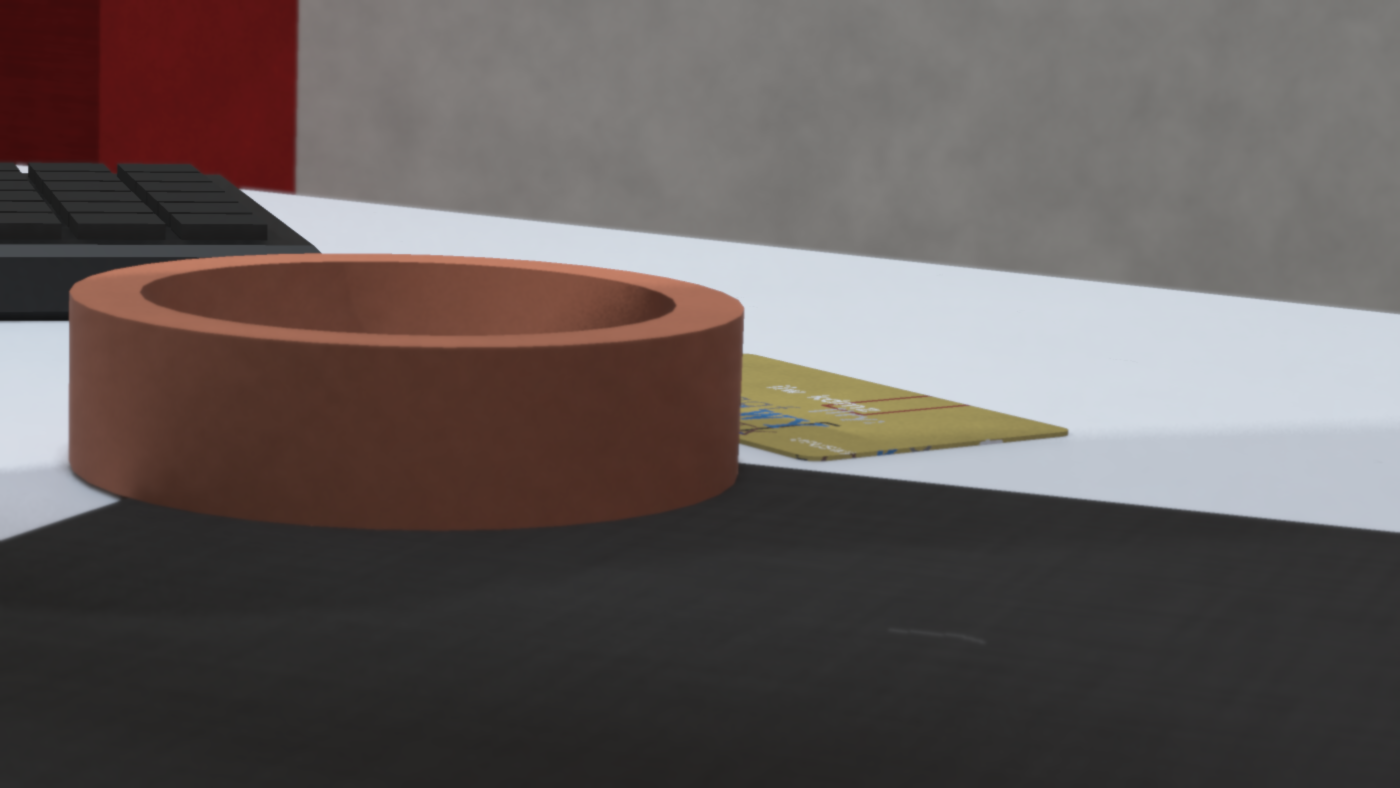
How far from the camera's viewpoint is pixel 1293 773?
32.4 cm

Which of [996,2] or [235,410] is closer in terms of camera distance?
[235,410]

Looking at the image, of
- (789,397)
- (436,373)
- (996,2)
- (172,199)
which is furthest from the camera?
(996,2)

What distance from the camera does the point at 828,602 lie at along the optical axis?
390 mm

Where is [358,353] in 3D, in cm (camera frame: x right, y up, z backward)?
(-4.4, 0.5, -41.8)

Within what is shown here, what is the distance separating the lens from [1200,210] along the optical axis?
2.589m

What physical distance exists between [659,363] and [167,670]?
4.22 inches

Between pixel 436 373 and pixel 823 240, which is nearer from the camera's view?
pixel 436 373

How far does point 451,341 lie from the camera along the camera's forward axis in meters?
0.424

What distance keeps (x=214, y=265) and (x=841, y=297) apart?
0.204 m

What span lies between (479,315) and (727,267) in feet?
0.687

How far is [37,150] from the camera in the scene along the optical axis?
92.54 inches

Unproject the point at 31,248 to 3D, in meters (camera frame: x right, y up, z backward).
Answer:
(-0.121, 0.026, -0.590)

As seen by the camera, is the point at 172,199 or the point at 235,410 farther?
the point at 172,199

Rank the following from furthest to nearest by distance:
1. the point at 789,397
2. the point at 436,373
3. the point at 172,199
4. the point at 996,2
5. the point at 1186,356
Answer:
the point at 996,2, the point at 172,199, the point at 1186,356, the point at 789,397, the point at 436,373

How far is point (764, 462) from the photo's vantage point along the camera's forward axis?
0.483m

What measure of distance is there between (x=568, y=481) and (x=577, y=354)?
1.7 centimetres

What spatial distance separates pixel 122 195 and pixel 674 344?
0.241 meters

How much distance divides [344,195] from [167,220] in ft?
6.267

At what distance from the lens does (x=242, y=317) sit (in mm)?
492

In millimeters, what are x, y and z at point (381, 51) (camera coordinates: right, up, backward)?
(-245, 263, -2508)

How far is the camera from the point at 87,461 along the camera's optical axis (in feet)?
1.460

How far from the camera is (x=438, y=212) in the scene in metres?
0.792
